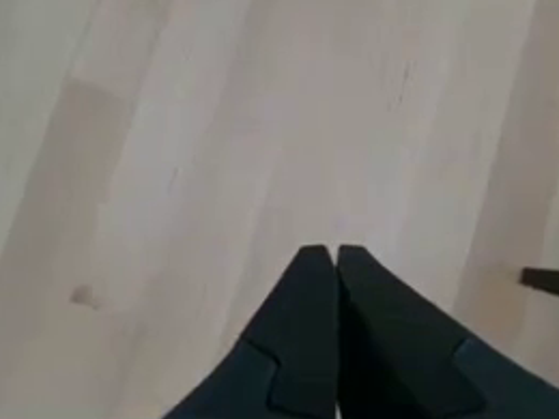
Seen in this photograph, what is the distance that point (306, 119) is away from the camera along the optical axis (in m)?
0.454

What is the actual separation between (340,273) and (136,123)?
0.361 metres

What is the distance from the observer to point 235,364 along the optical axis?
69 mm

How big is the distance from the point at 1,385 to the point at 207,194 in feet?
0.544

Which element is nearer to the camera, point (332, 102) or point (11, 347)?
point (11, 347)

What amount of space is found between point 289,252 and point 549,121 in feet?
0.665

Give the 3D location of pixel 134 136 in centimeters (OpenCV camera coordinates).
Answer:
(-9.1, -4.6, 43.5)

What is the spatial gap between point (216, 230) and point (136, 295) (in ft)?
0.204

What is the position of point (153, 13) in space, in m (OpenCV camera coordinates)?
(-0.081, -0.125, 0.441)

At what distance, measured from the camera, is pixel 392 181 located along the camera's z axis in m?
0.462

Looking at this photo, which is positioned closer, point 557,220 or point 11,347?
point 11,347

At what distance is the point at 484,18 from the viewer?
47.9 cm

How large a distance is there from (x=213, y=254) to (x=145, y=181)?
0.062 meters

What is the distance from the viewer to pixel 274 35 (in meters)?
0.454

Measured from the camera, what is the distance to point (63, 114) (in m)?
0.429

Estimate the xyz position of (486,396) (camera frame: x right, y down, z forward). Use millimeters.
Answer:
(19, 17, 64)

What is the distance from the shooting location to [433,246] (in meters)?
0.464

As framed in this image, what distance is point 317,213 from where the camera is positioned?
0.452m

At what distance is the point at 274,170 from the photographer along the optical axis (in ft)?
1.474
